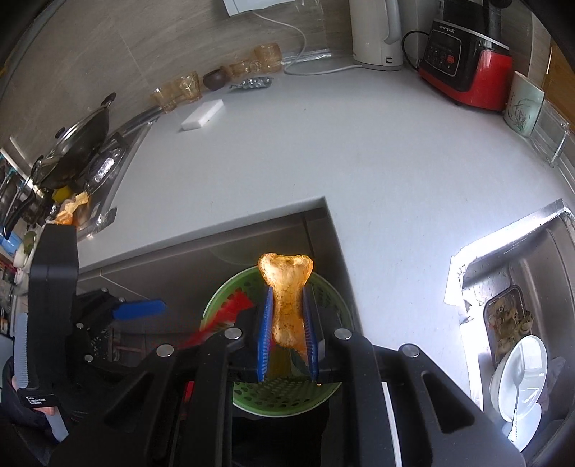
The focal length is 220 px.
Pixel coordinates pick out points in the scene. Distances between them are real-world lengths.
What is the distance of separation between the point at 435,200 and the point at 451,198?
2.5 centimetres

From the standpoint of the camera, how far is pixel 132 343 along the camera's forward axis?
3.446ft

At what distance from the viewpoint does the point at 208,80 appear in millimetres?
511

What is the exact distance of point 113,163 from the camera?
46.1 centimetres

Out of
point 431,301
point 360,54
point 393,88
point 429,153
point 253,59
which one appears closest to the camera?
point 431,301

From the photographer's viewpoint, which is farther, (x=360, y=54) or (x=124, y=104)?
(x=124, y=104)

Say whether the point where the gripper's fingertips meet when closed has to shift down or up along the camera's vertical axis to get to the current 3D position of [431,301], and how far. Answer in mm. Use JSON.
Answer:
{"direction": "down", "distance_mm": 23}

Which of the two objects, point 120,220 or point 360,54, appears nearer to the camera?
point 120,220

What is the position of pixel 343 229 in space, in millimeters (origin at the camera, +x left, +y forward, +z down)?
(-58, 222, -7)

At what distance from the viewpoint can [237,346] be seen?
7.2 centimetres

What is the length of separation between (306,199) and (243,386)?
357mm

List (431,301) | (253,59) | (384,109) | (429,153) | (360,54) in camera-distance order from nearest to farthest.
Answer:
(431,301)
(429,153)
(384,109)
(360,54)
(253,59)

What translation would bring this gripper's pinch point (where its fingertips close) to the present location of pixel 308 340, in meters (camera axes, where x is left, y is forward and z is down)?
(-0.007, -0.050, 0.004)

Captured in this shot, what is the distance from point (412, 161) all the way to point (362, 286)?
0.611 feet

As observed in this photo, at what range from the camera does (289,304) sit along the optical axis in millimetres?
118

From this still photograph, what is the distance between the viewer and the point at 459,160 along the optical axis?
0.769 feet

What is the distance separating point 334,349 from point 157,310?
0.196m

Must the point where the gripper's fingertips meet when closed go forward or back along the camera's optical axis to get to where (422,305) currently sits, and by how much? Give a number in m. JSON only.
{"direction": "forward", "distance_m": 0.037}

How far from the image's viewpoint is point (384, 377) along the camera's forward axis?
61 millimetres

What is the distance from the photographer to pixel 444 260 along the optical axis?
180 millimetres

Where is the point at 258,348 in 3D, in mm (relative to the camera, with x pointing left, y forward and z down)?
(10, 72, 40)

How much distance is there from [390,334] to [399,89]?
472mm

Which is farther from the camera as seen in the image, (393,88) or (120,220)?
(393,88)

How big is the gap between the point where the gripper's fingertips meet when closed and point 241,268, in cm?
28.8

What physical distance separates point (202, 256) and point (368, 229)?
25.9cm

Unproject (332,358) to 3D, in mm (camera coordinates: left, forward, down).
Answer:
(-16, 69, 43)

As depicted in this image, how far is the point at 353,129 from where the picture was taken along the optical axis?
0.303 m
